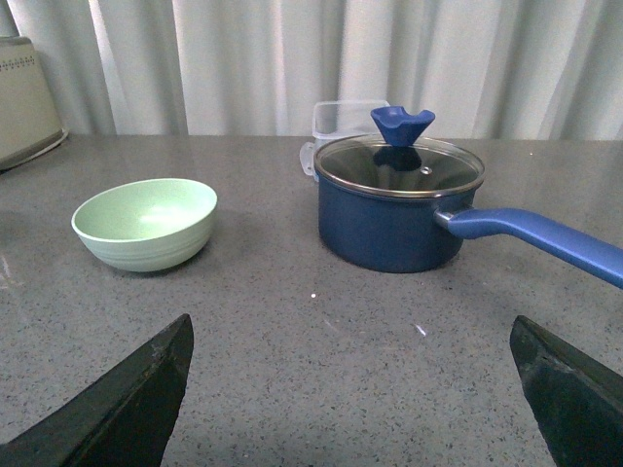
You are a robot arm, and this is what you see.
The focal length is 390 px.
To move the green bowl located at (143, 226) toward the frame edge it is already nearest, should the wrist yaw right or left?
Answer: right
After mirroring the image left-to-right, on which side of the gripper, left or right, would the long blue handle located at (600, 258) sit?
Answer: left
